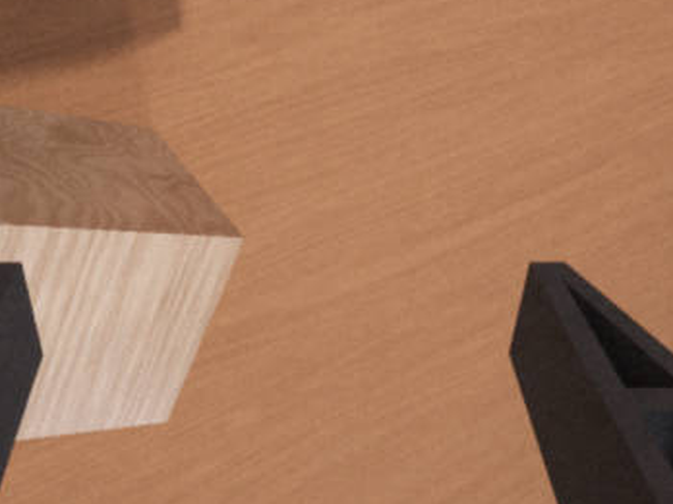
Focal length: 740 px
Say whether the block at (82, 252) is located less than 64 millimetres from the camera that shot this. no
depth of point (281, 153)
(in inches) 8.6
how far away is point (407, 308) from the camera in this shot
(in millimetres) 304
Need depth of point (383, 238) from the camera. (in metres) 0.270
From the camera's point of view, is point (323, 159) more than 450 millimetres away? no
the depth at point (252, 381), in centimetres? 27.5
